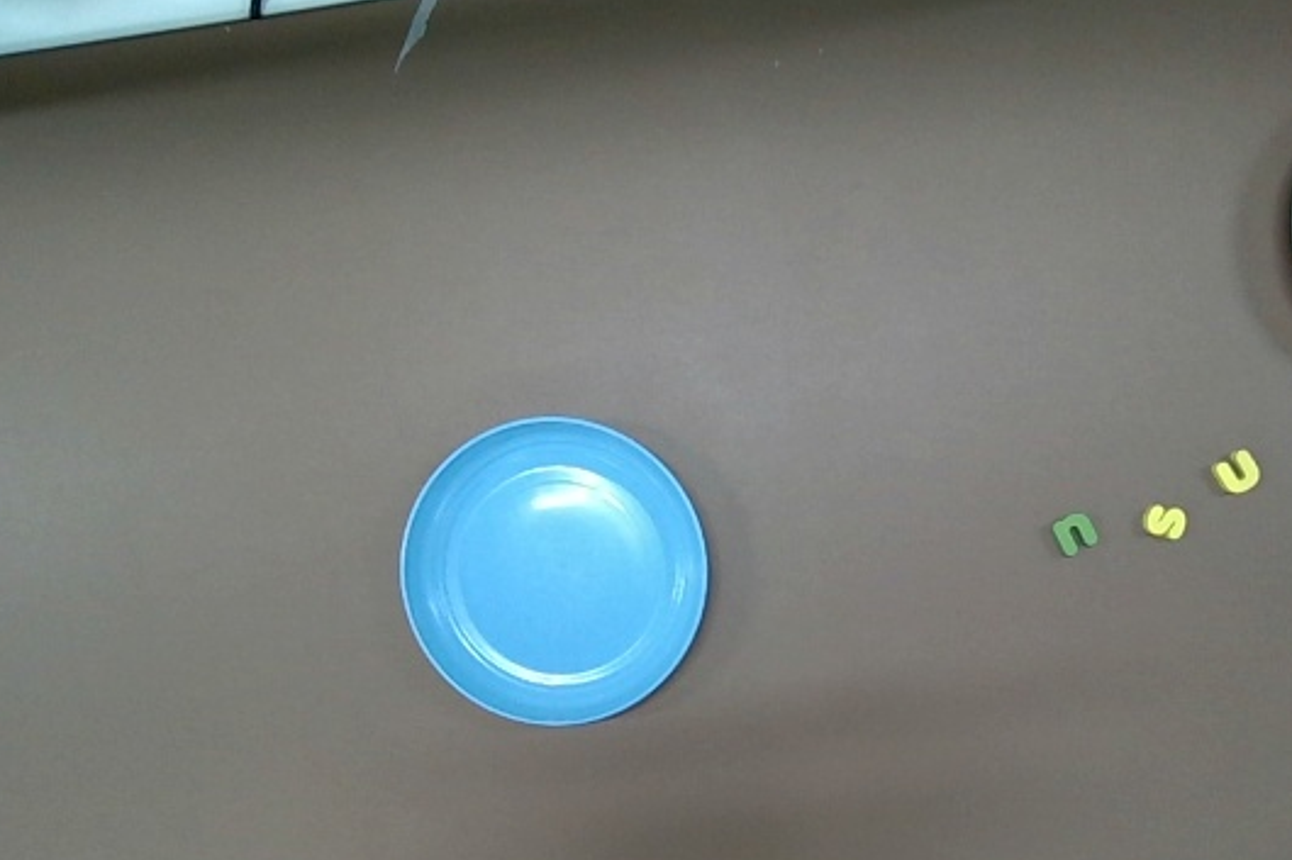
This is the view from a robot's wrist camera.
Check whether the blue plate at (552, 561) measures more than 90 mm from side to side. yes
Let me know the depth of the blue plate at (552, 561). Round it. approx. 24 in
